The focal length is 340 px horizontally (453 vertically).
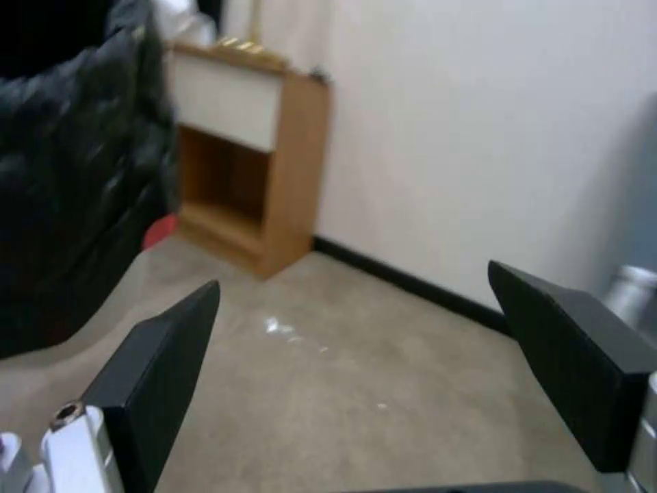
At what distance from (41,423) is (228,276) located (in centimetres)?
49.7

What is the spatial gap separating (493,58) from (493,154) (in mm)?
197

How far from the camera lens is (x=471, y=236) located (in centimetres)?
102.1

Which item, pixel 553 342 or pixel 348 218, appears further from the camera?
pixel 348 218

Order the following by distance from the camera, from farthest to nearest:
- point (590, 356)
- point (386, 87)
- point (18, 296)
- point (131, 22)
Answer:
point (386, 87), point (131, 22), point (18, 296), point (590, 356)

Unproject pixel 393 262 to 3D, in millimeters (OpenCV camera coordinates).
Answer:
(216, 50, 1133)

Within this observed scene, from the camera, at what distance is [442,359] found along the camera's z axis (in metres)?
0.840

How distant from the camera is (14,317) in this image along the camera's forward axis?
235 mm

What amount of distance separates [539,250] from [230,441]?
89.3 cm

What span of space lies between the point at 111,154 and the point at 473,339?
95.0cm

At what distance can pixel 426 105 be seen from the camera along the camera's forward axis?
3.339 ft

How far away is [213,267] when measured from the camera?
959 mm

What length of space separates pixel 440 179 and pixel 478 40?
0.305 metres

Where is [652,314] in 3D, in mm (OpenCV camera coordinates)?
(502, 84, 519)

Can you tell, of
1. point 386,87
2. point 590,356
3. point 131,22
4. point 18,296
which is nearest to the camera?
point 590,356

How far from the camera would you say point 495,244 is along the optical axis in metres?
0.996

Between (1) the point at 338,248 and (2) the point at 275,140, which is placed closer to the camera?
(2) the point at 275,140

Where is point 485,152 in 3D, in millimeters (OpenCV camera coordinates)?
(453, -196, 972)

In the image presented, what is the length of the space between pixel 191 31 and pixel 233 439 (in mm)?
1014

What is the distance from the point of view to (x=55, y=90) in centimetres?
21.5

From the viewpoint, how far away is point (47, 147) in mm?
217

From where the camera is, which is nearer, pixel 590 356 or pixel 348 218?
pixel 590 356

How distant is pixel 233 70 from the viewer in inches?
34.48
